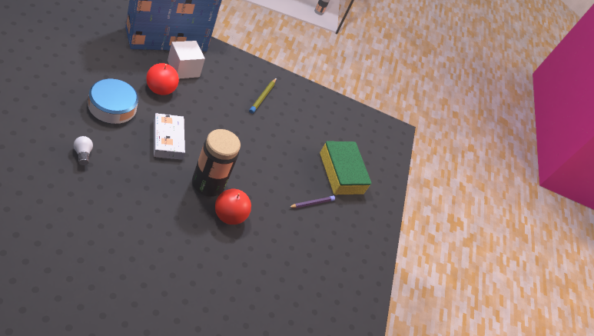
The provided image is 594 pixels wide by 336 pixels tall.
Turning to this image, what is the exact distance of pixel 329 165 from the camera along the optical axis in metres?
1.14

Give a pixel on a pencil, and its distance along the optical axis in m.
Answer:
[262,96], 1.211 m

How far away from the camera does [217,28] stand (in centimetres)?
232.2

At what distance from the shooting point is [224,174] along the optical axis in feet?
3.21

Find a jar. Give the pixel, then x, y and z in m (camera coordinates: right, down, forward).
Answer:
(216, 162), at (-0.130, -0.009, 0.948)

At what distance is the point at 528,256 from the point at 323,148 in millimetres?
1299

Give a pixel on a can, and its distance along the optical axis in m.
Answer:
(112, 101), 1.038 m

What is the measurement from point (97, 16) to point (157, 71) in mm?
227

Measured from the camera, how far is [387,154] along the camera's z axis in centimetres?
124.5

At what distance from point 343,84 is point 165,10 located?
1324 millimetres

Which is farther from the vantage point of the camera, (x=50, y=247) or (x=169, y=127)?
(x=169, y=127)

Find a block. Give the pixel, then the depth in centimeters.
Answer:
(186,58), 114.2 centimeters

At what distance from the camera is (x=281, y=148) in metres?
1.15

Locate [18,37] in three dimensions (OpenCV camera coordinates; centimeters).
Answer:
(-52.2, -24.4, 110.1)

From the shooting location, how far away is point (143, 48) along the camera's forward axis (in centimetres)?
118.8

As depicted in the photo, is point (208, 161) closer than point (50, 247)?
No

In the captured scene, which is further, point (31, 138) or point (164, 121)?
point (164, 121)

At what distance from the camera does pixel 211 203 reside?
1.02m

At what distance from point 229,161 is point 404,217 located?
1205mm

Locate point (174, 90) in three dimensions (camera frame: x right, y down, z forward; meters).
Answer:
(-0.235, -0.148, 1.123)

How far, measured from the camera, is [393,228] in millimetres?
1125
